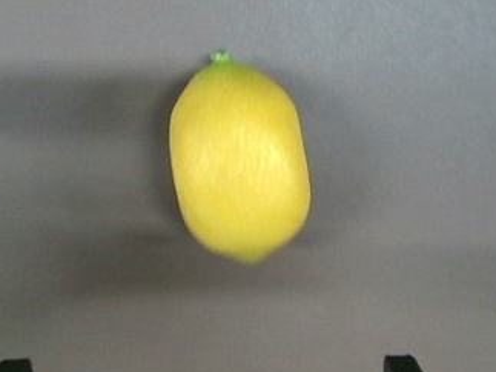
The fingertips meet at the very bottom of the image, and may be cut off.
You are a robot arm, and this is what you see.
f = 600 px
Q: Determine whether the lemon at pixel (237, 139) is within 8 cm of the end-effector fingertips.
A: No.
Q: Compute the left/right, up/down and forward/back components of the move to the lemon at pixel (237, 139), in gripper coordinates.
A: Right: 0.7 cm; up: 5.4 cm; forward: 8.9 cm.
